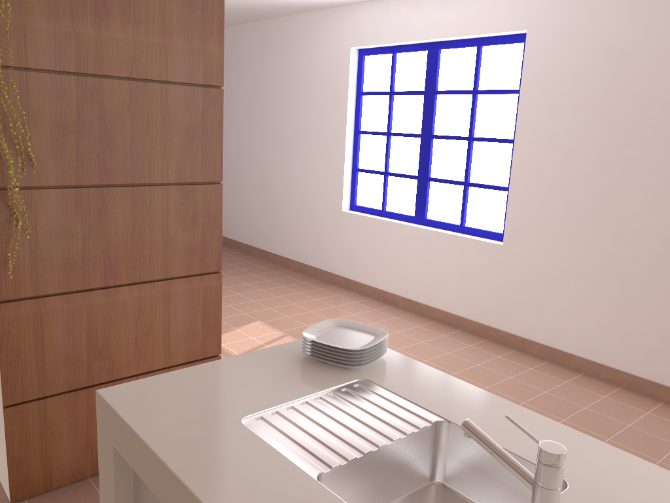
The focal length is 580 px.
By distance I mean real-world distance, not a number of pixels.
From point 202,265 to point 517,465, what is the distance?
1813mm

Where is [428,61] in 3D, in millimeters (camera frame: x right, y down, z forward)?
(735, -1488, 4542)

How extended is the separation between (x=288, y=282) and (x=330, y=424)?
13.7ft

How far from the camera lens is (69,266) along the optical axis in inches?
85.7

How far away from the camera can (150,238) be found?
236cm

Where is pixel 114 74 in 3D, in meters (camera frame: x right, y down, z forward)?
(-0.82, -0.66, 2.15)

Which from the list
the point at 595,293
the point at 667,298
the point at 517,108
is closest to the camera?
the point at 667,298

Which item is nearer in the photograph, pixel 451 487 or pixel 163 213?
pixel 451 487

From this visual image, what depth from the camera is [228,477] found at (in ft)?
3.64

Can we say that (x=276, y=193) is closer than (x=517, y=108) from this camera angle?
No

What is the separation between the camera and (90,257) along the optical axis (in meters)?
2.22

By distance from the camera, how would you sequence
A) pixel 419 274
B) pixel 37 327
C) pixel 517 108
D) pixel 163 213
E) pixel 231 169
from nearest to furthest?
pixel 37 327
pixel 163 213
pixel 517 108
pixel 419 274
pixel 231 169

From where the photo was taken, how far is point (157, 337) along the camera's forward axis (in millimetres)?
2470

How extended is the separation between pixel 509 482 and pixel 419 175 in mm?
3655

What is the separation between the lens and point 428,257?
15.1ft

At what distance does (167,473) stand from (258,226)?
537cm

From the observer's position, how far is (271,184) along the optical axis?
20.2 feet

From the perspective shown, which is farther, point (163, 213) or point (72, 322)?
point (163, 213)

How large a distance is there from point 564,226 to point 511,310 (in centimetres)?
72

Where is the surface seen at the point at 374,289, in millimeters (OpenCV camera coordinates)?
(349, 337, 5110)

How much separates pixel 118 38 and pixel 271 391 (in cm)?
146

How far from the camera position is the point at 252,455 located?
46.7 inches

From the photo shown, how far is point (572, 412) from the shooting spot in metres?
3.17
